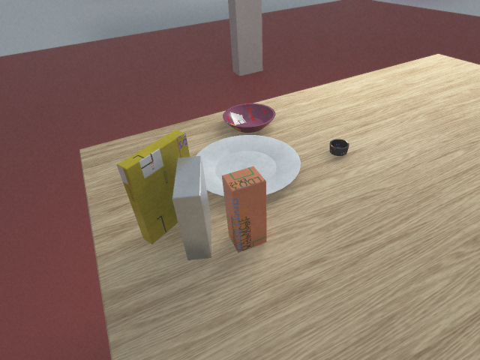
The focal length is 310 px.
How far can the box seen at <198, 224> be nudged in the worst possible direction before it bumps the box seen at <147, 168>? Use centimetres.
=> 0.8 cm
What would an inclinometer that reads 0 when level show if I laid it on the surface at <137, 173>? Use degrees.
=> 90°
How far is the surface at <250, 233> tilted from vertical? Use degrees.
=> 0°
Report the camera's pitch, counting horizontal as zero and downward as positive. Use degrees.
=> 38°
